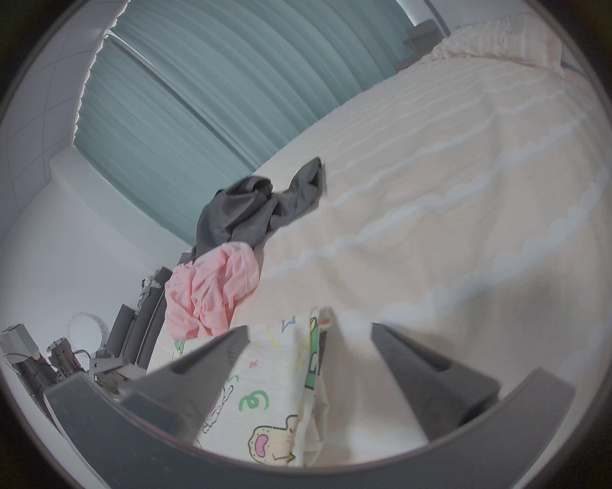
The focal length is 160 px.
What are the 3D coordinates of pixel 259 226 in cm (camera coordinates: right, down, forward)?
(-7.9, -3.1, 27.6)

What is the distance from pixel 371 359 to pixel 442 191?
14.1 centimetres

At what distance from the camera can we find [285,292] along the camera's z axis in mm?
174

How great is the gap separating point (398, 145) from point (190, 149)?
167.7cm

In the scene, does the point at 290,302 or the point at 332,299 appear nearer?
the point at 332,299

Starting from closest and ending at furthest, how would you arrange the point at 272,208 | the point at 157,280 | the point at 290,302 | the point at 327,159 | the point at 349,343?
the point at 349,343, the point at 290,302, the point at 272,208, the point at 327,159, the point at 157,280

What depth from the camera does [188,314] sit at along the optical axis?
0.211 metres

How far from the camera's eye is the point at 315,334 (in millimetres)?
103

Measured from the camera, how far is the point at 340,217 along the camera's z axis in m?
0.183

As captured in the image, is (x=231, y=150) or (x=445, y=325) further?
(x=231, y=150)

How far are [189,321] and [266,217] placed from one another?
0.214 m

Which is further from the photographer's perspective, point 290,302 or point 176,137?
point 176,137

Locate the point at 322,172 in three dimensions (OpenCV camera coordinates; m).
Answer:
(0.032, -0.135, 0.294)

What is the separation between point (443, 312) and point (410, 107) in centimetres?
37.5

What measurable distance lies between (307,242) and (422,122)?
257mm

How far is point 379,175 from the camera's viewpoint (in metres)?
0.180

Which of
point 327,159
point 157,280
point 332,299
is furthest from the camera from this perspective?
point 157,280

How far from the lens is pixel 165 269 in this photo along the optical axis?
166.4cm

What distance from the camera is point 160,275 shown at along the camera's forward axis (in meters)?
1.589

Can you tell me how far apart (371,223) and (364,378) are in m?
0.124

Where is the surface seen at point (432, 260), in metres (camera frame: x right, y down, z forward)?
(0.084, 0.011, 0.093)

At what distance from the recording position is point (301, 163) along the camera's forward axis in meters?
0.432

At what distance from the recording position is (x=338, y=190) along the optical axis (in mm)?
219
